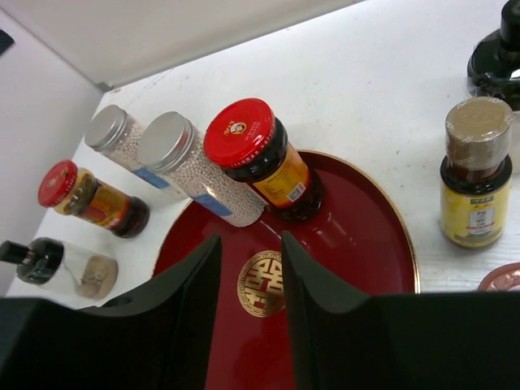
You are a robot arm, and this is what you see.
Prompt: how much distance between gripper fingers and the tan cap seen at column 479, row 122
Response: roughly 12.4 cm

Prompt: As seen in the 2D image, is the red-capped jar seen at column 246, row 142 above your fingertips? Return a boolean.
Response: true

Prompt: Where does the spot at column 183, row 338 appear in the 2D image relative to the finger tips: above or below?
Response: below

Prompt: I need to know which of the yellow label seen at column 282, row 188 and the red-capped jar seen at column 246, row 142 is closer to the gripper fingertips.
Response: the red-capped jar

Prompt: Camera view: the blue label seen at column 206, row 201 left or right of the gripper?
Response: left

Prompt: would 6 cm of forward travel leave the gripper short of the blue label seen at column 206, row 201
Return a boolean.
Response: true

